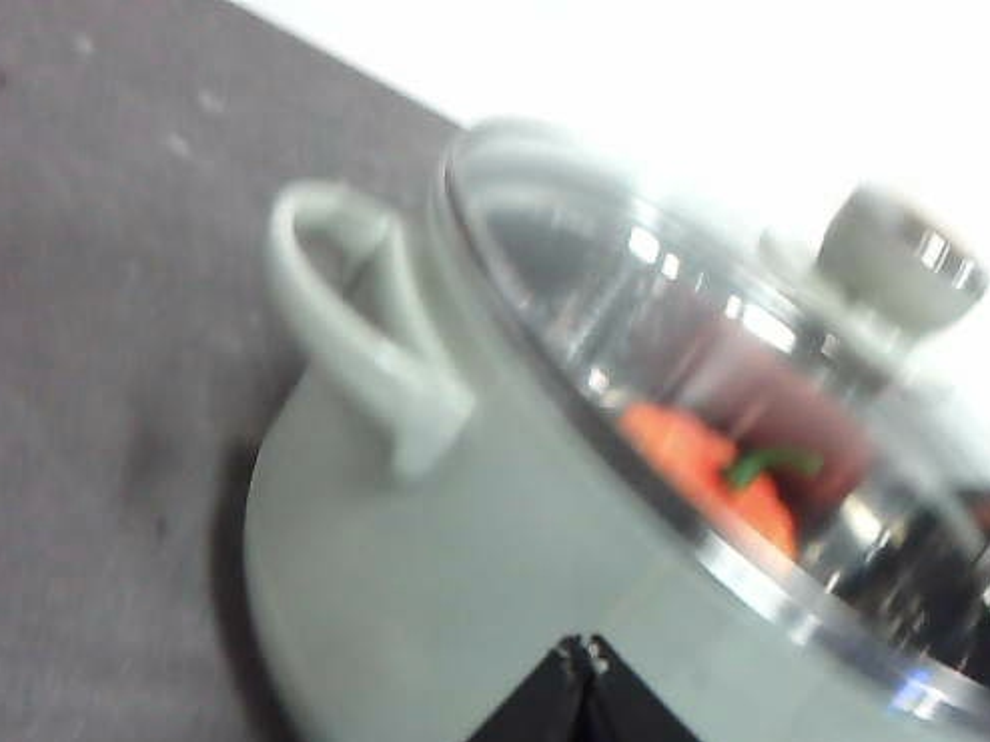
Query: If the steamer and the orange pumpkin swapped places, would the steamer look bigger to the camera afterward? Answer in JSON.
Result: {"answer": "no"}
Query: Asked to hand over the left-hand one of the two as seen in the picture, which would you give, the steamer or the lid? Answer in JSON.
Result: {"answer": "the steamer"}
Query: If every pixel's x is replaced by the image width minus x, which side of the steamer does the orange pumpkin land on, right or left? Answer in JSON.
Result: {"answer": "left"}
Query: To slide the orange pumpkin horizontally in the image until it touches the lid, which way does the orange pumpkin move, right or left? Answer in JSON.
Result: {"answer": "right"}
